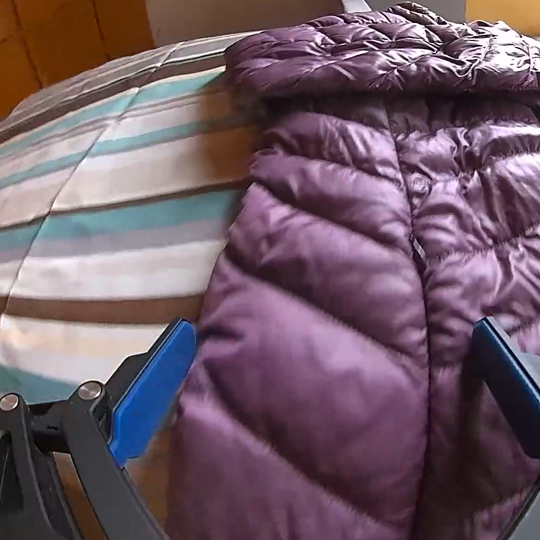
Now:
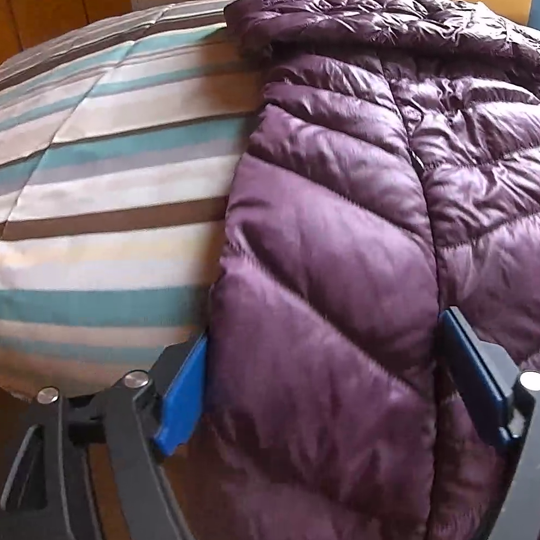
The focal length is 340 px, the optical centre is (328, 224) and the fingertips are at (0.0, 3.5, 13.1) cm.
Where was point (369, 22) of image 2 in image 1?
[372, 66]
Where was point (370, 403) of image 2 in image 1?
[332, 538]
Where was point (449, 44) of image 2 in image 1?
[464, 83]
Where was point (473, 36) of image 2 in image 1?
[491, 71]
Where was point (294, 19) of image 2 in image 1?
[287, 68]
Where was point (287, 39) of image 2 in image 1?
[281, 93]
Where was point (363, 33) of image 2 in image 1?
[364, 80]
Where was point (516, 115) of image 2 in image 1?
out of view
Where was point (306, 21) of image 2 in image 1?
[300, 71]
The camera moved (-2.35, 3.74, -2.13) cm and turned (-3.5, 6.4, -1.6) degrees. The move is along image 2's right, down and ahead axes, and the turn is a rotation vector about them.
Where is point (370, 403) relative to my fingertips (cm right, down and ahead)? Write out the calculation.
In image 1: (332, 538)
Lens distortion: too large to triangulate
Depth: about 9.5 cm
Right of the camera: about 1.3 cm
Down from the camera: about 5.6 cm
Offset = (right, down, depth) - fingertips = (1.3, 5.6, 9.5) - (0.0, 3.5, 13.1) = (1.3, 2.1, -3.6) cm
If I closed now, would that point be between the fingertips? maybe
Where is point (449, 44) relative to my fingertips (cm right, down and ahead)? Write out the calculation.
In image 1: (464, 83)
Lens distortion: too large to triangulate
Depth: about 24.0 cm
Right of the camera: about 10.1 cm
Down from the camera: about -15.0 cm
Offset = (right, down, depth) - fingertips = (10.1, -15.0, 24.0) - (0.0, 3.5, 13.1) = (10.1, -18.5, 10.9) cm
If I closed now, would that point be between the fingertips? no
